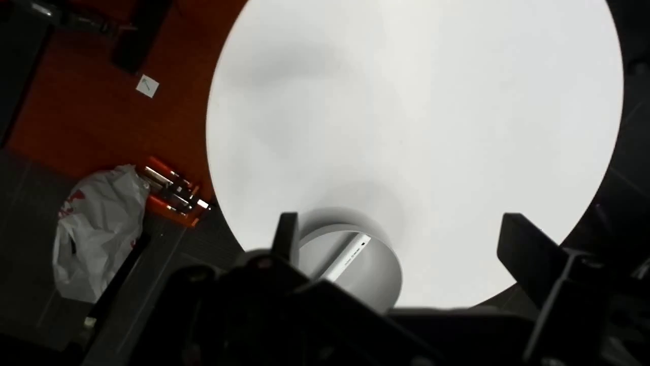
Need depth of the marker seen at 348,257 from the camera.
~0.509 m
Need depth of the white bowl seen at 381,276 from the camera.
~0.547 m
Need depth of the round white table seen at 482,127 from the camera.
~0.538 m
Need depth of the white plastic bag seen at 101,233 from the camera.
~0.982 m
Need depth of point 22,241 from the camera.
~1.253 m
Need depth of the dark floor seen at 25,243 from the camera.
~1.258 m
